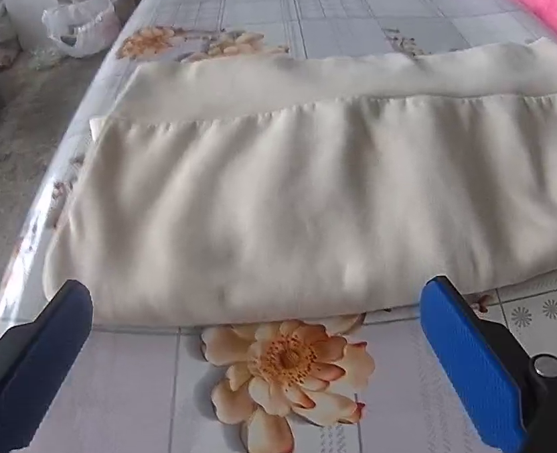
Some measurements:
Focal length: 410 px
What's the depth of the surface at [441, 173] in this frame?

Roughly 243 mm.

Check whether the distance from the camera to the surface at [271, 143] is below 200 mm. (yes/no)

No.

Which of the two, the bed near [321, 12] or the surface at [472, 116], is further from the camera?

The bed near [321, 12] lies farther out.

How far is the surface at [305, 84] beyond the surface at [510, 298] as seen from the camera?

79 mm behind.

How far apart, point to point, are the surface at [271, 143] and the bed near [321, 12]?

Best guess: 304 mm.

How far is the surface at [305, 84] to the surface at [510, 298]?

~219 mm

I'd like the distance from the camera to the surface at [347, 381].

The depth is 213 mm.

